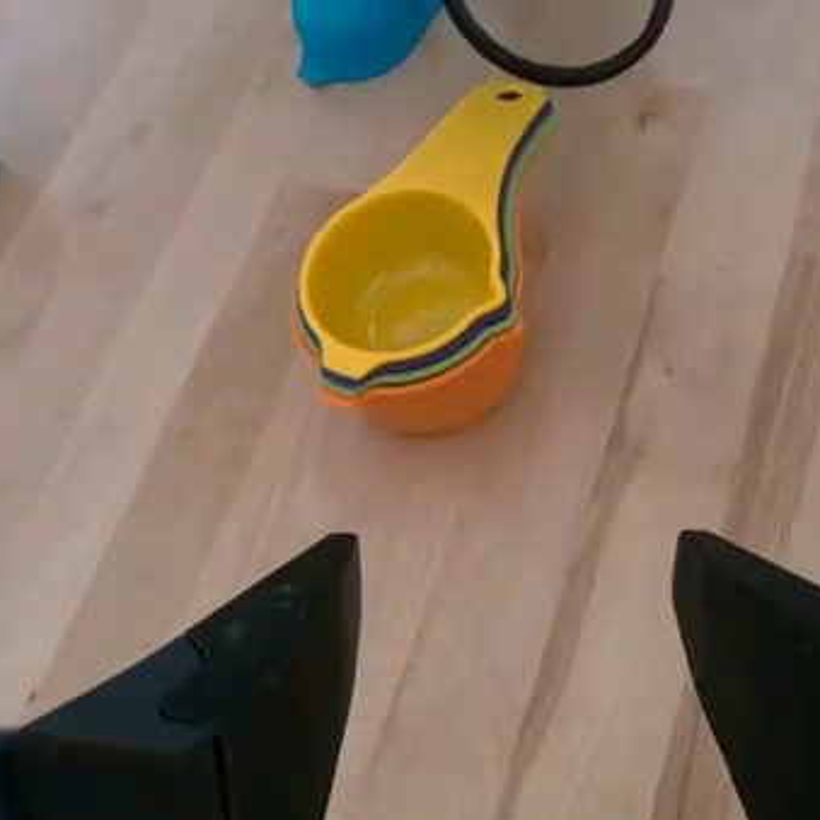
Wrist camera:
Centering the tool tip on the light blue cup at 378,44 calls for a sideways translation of 0.05 m left.
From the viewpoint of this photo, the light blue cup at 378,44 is 0.38 m away.
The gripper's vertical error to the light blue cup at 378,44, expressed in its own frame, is 0.11 m up.
